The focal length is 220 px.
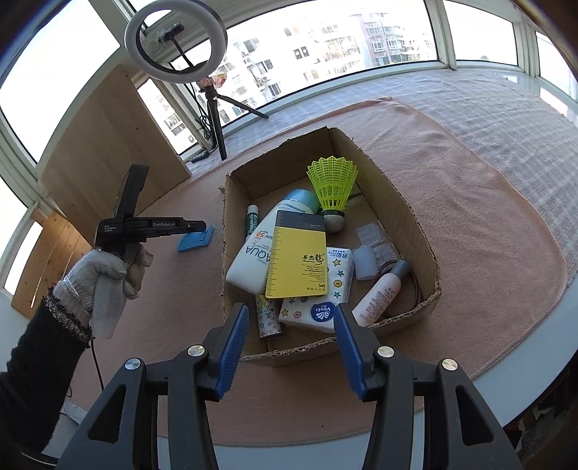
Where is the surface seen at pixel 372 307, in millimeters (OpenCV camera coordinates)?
(66, 45, 165)

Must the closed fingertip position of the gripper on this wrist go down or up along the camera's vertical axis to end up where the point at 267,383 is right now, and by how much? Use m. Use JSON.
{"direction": "down", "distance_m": 0.095}

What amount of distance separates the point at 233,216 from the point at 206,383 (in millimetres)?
231

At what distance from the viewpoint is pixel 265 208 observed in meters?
0.32

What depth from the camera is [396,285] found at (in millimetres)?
172

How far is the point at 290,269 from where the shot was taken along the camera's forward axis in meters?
0.19

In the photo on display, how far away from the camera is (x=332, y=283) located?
0.18m

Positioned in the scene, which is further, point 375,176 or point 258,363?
point 375,176

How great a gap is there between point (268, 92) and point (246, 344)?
675mm

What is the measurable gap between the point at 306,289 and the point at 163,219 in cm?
21.0

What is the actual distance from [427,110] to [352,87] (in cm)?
27.3

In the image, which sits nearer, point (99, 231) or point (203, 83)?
point (99, 231)

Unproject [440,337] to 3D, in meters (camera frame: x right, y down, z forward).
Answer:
(0.132, 0.077, 0.153)

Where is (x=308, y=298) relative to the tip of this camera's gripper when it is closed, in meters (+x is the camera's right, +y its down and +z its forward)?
(0.014, 0.004, 0.057)

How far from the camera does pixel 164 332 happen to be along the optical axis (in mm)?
280

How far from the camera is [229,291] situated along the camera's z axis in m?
0.20

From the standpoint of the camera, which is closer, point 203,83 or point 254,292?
point 254,292

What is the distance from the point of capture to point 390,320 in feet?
0.41

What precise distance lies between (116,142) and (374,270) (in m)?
0.68

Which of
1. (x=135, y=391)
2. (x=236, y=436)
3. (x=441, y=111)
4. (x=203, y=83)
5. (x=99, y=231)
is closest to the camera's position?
(x=135, y=391)

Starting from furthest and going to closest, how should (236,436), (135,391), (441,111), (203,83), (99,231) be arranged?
(203,83) > (441,111) > (99,231) > (236,436) > (135,391)

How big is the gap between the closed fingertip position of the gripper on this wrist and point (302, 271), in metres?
0.06

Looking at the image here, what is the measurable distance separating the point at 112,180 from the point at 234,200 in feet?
1.70

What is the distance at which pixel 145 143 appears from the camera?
447 mm

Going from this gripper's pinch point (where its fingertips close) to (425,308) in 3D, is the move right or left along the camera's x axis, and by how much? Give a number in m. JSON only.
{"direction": "right", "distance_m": 0.088}

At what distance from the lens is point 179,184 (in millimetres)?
547

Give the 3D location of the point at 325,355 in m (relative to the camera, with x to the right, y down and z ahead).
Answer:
(0.032, 0.097, 0.188)
